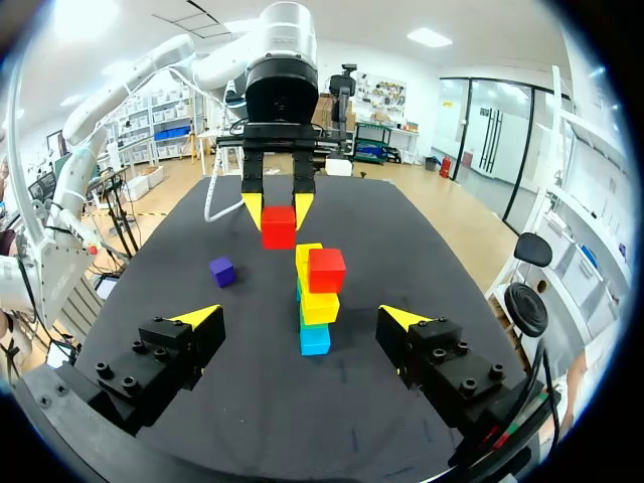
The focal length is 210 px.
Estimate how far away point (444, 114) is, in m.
3.403
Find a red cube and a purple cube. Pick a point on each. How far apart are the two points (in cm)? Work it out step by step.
Red cube: at (327, 269), depth: about 17.9 cm
Purple cube: at (222, 271), depth: about 28.7 cm
Offset in the image plane: about 14.2 cm
Depth offset = 28.7 - 17.9 = 10.8 cm
Distance = sqrt(offset in the image plane^2 + depth offset^2) = sqrt(14.2^2 + 10.8^2) = 17.8 cm
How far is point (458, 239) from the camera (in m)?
1.799
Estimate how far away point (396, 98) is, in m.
3.497
